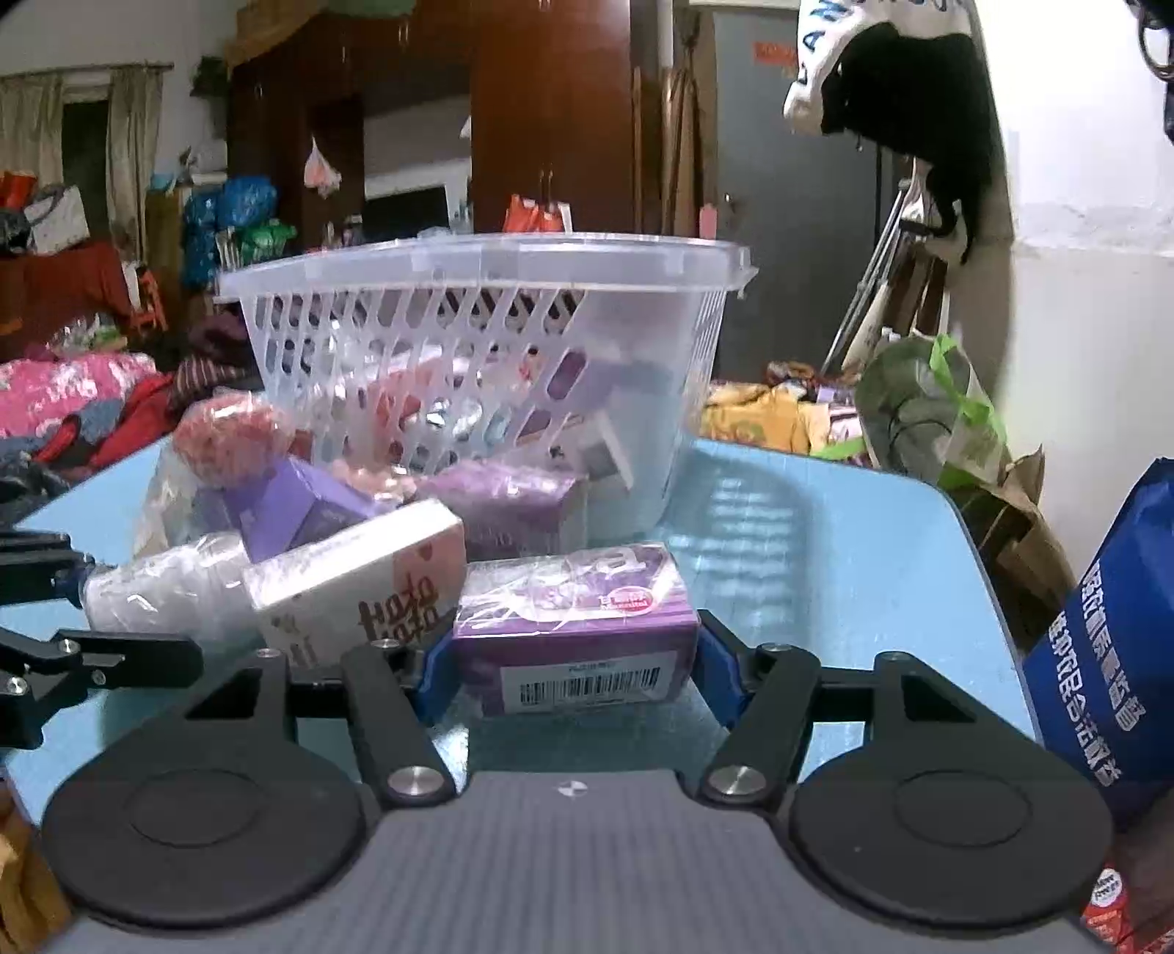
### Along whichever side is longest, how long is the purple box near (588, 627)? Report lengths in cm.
5.3

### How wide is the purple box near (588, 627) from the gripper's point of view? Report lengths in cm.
3.8

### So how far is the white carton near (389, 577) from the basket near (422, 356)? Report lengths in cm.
10.9

